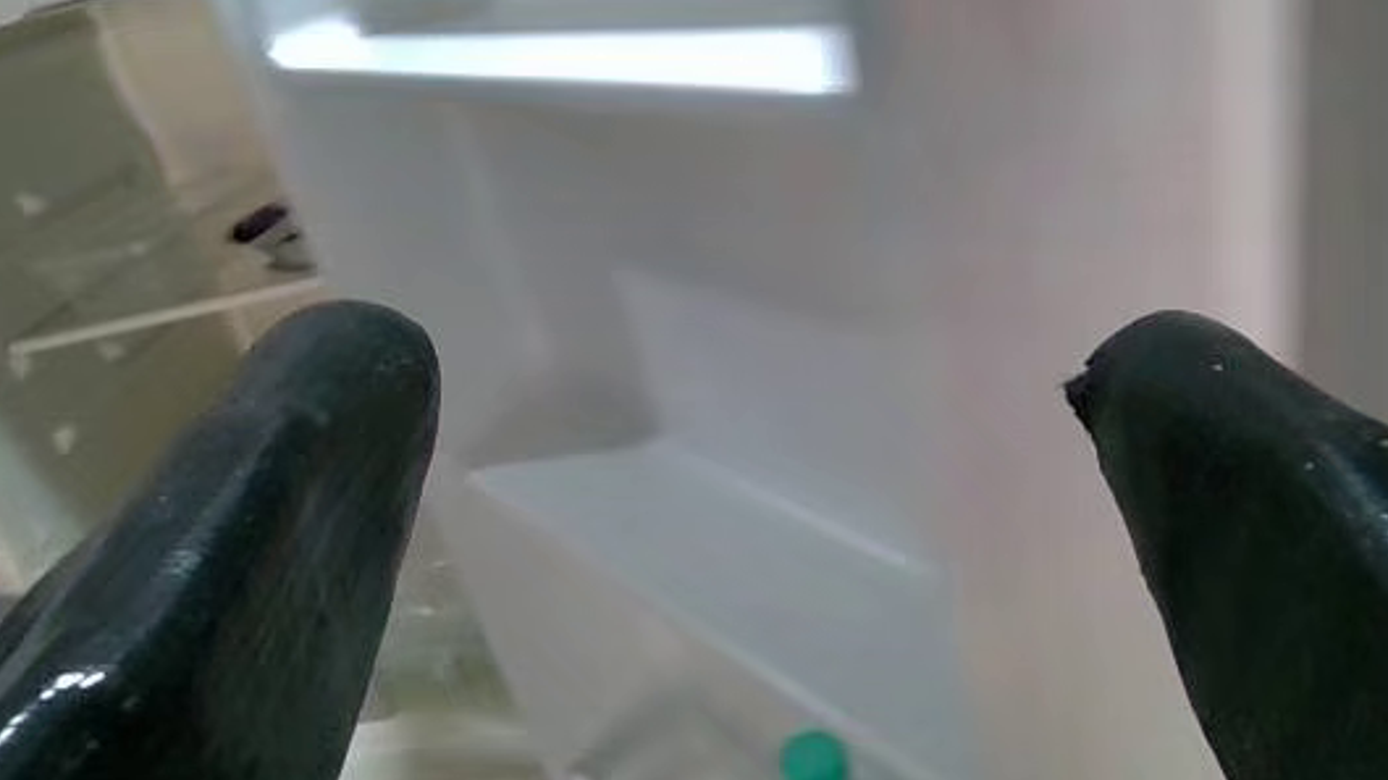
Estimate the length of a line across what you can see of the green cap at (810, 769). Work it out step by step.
Actual size ~ 2.8 cm
Edge pixels: (780, 769), (846, 769)
Apparent size = 846 - 780 = 66 px
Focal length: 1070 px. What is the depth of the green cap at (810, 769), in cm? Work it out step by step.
Depth = focal length * actual size / apparent size = 1070 * 2.8 / 66 = 45.4 cm
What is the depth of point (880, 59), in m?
0.167
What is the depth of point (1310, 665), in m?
0.070
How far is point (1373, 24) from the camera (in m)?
0.183
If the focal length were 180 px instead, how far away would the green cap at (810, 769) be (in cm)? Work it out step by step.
Depth = focal length * actual size / apparent size = 180 * 2.8 / 66 = 7.6 cm
